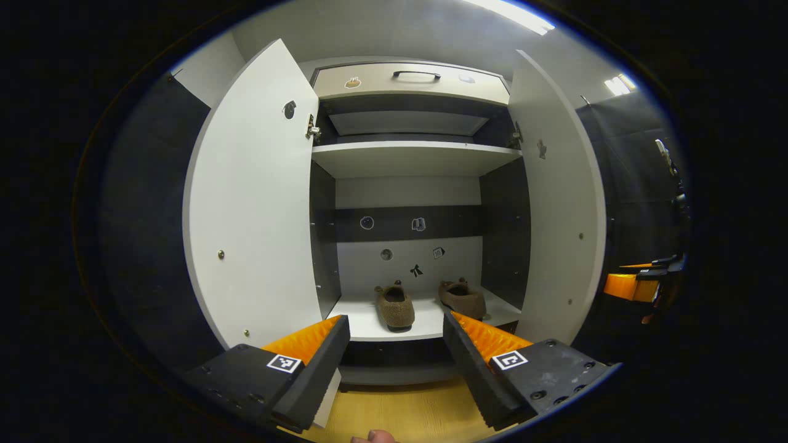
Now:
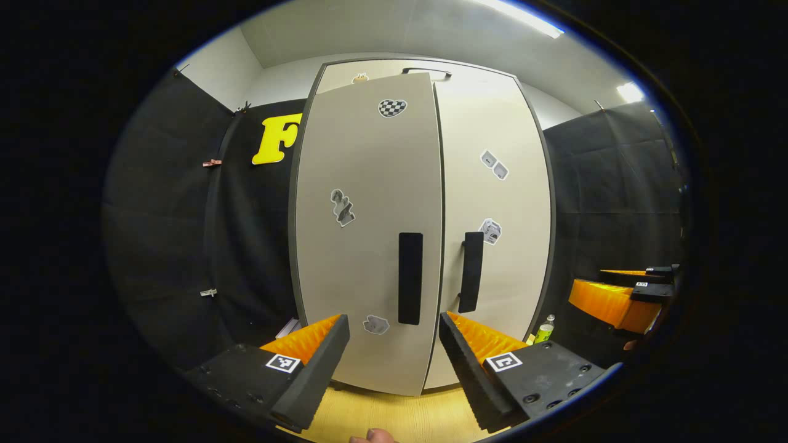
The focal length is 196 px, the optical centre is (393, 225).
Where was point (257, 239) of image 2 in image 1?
hidden
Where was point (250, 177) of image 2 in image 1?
hidden
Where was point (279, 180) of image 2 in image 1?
hidden
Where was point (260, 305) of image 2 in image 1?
hidden
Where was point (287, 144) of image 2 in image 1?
hidden
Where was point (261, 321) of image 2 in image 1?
hidden
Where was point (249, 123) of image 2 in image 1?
hidden
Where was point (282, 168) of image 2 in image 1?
hidden
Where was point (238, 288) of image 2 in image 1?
hidden
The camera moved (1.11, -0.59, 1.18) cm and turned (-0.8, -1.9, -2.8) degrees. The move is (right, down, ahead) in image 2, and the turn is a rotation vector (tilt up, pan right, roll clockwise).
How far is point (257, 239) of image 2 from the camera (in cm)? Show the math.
Match in image 1: hidden, so can't triangulate
Estimated depth ≈ 77.1 cm
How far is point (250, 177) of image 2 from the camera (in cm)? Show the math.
Match in image 1: hidden, so can't triangulate
Estimated depth ≈ 75.0 cm
